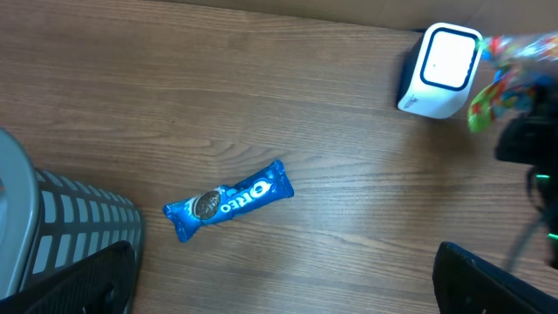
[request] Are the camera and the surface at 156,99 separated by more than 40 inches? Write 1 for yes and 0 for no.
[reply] 0
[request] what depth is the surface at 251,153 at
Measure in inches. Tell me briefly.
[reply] In this image, the depth of the surface at 251,153 is roughly 18.5 inches.
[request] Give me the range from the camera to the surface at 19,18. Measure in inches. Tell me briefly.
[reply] The distance from the camera to the surface at 19,18 is 20.3 inches.
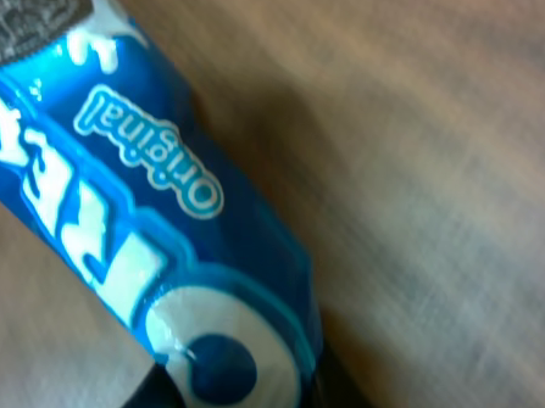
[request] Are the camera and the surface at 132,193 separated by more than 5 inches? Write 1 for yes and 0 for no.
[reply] 0
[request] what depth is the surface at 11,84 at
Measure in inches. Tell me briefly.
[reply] In this image, the depth of the surface at 11,84 is roughly 2.6 inches.
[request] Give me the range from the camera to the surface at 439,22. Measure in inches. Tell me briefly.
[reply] The distance from the camera to the surface at 439,22 is 4.0 inches.
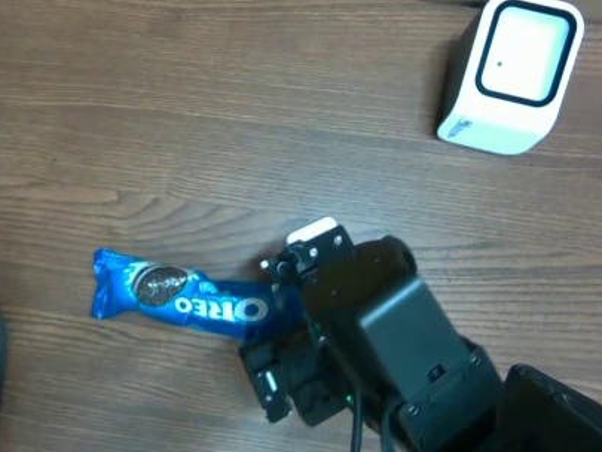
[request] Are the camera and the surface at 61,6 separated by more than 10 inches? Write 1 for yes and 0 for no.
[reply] 1
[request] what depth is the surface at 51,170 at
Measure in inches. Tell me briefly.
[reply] In this image, the depth of the surface at 51,170 is roughly 17.6 inches.
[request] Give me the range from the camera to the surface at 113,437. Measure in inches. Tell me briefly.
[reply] The distance from the camera to the surface at 113,437 is 16.3 inches.
